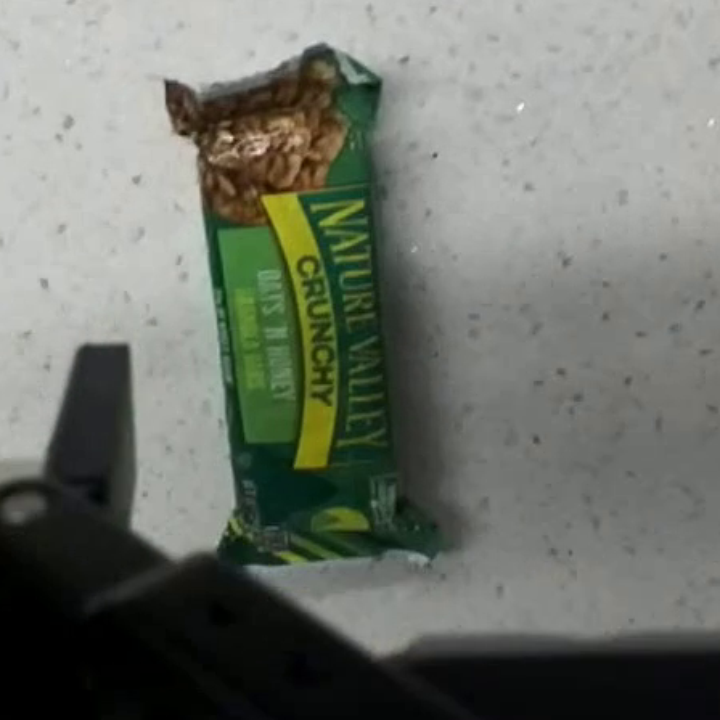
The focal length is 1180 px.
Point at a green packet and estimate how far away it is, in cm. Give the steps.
Location: (277, 126)
Edges: (273, 69), (330, 559)
Size in pixels = √((330 − 273)² + (559 − 69)²) = 493 px
Real size ≈ 11.9 cm
Depth = focal length × real size / size in pixels = 1180 × 11.9 / 493 = 28.5 cm
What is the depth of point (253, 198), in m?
0.264
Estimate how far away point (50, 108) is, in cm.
28.8
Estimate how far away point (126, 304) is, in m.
0.298
